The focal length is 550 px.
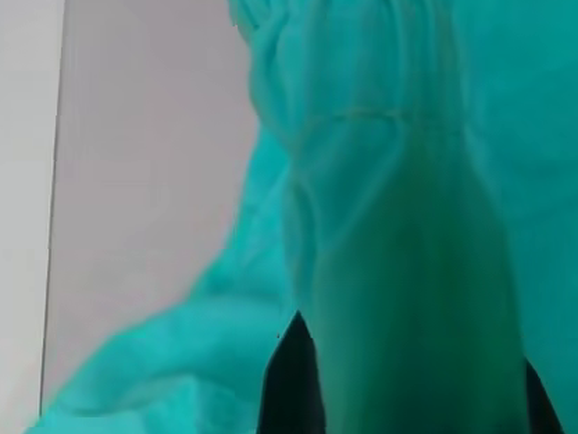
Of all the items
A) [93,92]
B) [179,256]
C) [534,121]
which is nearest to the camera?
[534,121]

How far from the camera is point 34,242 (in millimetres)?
288

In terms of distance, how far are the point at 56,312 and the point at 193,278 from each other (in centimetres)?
7.4

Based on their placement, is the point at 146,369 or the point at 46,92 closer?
the point at 146,369

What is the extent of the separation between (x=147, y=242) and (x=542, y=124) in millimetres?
178

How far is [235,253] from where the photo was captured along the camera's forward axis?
0.698ft

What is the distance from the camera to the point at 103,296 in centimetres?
25.9

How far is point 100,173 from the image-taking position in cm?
29.0

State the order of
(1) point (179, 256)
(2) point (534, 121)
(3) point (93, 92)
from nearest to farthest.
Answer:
(2) point (534, 121), (1) point (179, 256), (3) point (93, 92)

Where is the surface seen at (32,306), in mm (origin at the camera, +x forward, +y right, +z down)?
(272, -125, 44)

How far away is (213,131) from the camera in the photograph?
0.274m

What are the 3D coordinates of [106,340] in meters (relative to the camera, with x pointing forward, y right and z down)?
(0.249, -0.082, 0.056)

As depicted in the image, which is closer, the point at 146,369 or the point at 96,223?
the point at 146,369

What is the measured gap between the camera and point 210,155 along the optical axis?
26.9 cm

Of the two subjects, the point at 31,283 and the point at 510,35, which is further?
the point at 31,283

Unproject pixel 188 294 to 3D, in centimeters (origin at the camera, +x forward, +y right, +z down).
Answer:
(24.2, -4.4, 3.4)

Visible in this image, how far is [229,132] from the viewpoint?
0.270 meters

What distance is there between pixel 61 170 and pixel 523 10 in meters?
0.239

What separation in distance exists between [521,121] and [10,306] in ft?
0.822

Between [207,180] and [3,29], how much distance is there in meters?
0.212

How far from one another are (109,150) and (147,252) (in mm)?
68

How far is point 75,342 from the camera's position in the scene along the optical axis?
254 millimetres

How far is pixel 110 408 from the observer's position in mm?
204
